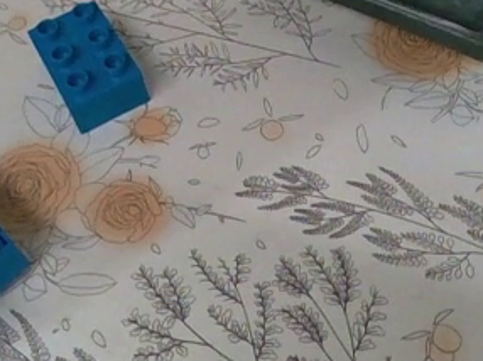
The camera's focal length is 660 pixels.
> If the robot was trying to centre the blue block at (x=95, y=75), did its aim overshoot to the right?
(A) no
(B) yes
(B) yes
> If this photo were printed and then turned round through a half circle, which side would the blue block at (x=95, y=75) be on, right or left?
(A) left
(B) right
(B) right
